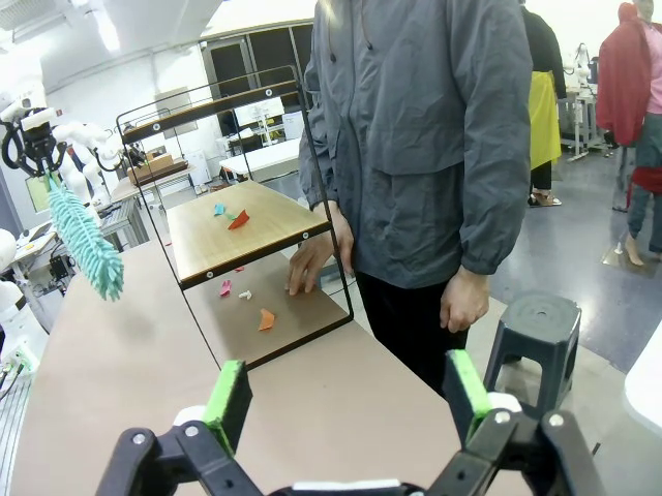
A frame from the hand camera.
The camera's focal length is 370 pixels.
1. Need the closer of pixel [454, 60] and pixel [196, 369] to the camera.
pixel [454, 60]
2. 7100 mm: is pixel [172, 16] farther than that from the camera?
no
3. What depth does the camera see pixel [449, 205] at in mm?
approximately 559 mm
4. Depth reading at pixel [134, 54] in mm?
approximately 4689 mm
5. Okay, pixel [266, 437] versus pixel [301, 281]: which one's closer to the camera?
pixel [266, 437]
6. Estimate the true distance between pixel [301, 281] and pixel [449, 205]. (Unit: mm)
approximately 279 mm
